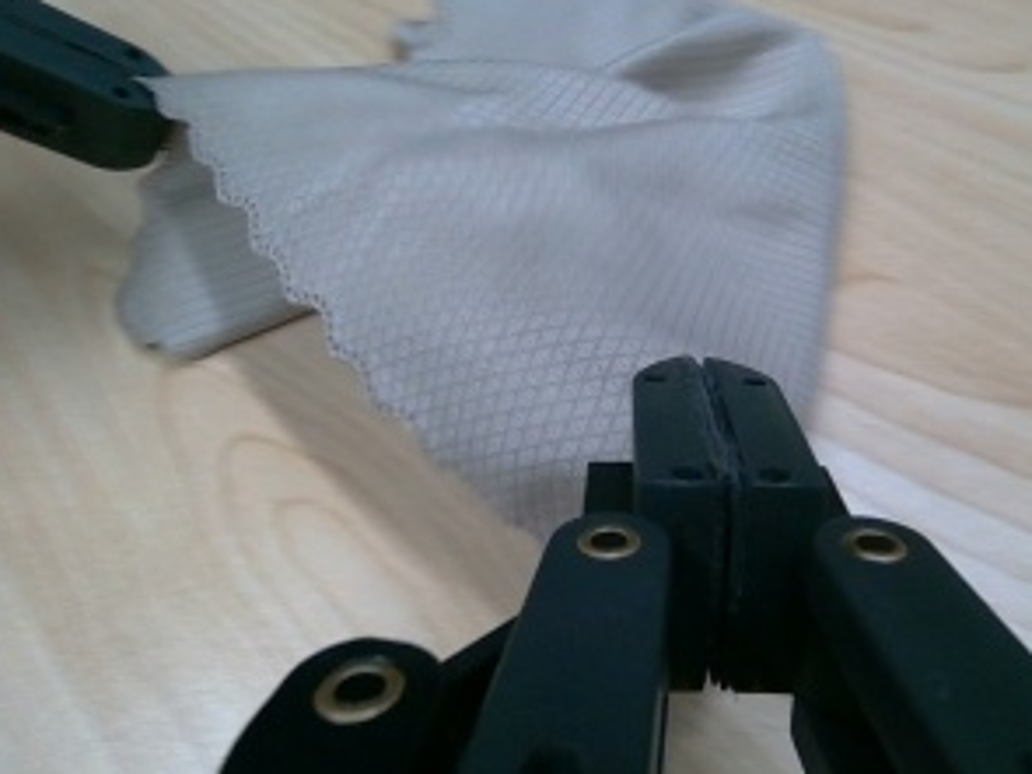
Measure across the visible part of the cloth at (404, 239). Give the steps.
Physical size ≈ 15.8 cm
Opposite edges: (147, 211), (828, 287)
Size in the image = sqrt((828 - 147)^2 + (287 - 211)^2) = 685 px
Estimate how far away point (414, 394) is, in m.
0.112
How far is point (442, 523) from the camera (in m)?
0.149
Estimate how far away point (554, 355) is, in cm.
11.6
